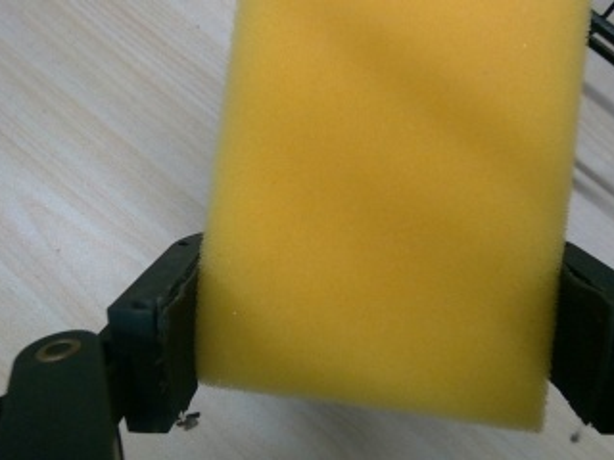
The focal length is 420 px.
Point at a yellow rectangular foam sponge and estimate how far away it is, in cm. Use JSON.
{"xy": [386, 213], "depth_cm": 7.6}
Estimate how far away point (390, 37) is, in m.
0.08
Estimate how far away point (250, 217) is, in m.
0.08
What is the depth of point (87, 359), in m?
0.06
